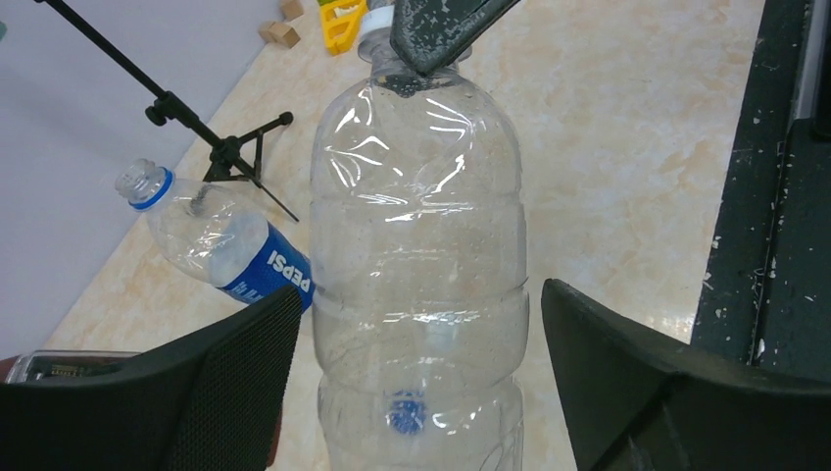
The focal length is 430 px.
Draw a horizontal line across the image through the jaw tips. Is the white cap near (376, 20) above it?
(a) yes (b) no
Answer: a
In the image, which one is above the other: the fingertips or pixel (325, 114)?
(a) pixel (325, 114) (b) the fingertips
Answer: a
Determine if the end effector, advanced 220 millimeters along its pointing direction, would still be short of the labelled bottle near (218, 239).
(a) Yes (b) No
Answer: b
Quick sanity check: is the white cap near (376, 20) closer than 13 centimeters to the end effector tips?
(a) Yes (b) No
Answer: a
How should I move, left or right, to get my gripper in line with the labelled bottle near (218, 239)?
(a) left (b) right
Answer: a
